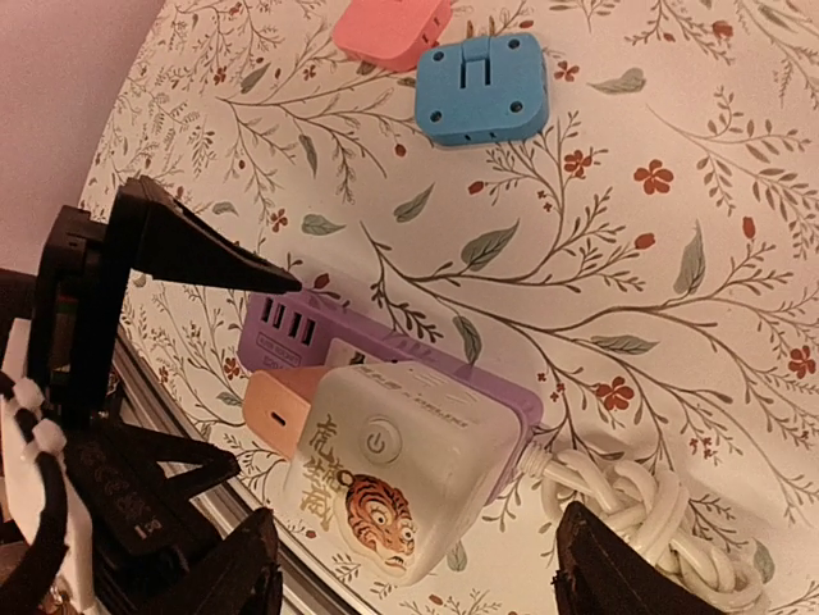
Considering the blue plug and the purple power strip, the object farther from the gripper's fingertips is the blue plug.
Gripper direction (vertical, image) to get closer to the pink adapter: up.
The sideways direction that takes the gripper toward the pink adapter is left.
